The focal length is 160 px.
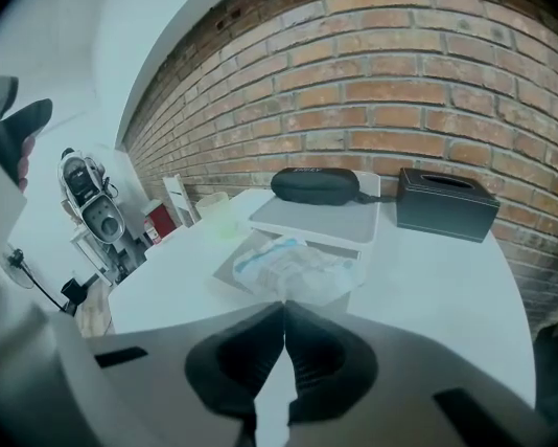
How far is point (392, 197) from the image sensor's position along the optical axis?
0.355m

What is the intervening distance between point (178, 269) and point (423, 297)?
1.484ft

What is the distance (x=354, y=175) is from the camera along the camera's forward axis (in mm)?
230

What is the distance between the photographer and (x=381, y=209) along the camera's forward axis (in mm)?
338

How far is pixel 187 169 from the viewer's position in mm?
836

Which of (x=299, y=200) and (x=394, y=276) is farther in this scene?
(x=299, y=200)

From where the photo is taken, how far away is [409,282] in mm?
182

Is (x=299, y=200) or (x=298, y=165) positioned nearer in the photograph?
(x=299, y=200)

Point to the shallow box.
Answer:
(225, 272)

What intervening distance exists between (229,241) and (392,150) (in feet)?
1.447

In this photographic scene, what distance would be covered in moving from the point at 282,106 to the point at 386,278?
0.471 metres

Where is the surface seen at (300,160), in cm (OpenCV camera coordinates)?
(6.3, -18.8, 45.1)

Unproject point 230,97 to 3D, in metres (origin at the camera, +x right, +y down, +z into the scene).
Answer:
(-0.167, -0.423, 0.443)

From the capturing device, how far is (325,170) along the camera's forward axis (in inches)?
9.37

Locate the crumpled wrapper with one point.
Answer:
(297,268)

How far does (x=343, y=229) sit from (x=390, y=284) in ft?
0.368

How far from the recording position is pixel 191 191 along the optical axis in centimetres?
95.0

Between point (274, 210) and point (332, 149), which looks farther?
point (332, 149)

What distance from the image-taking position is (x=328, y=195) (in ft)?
0.767
